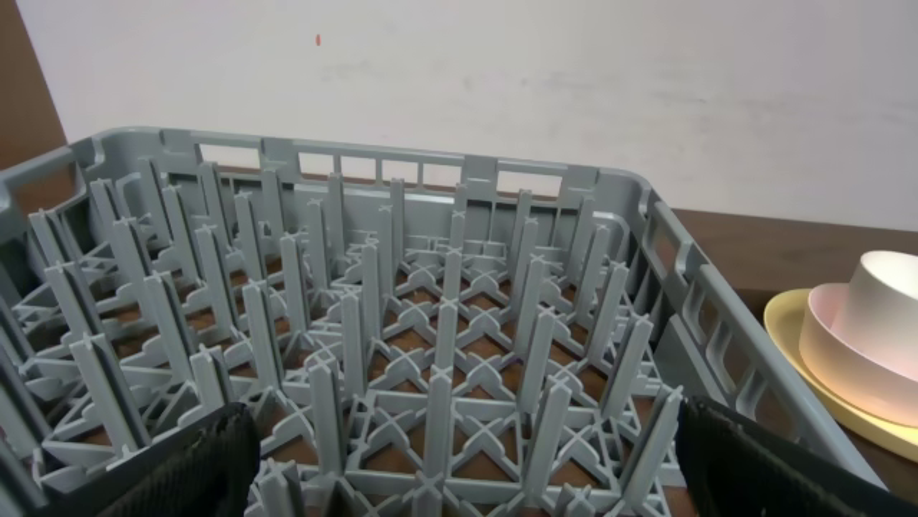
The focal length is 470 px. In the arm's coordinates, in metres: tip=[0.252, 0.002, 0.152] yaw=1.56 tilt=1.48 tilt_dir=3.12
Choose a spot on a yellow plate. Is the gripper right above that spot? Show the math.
Yellow plate: at (891, 435)
Where the gripper would land: below the image
Offset right in the image ≈ 0.292 m
Offset up in the image ≈ 0.130 m
Image right, in the arm's axes = (cos(yaw), sin(yaw)) = (cos(1.56), sin(1.56)) = (0.011, 1.000)
Image up, in the arm's axes = (-sin(yaw), cos(yaw)) = (-1.000, 0.011)
Move = offset right × image right + offset up × image up = 0.292 × (0.011, 1.000) + 0.130 × (-1.000, 0.011) = (-0.127, 0.293) m
New position = tip + move = (0.252, 0.002) + (-0.127, 0.293) = (0.125, 0.295) m
Distance to move = √((-0.127)² + 0.293²) = 0.319 m
Lined up (within 0.02 m)? 0.319 ≥ 0.02, so no
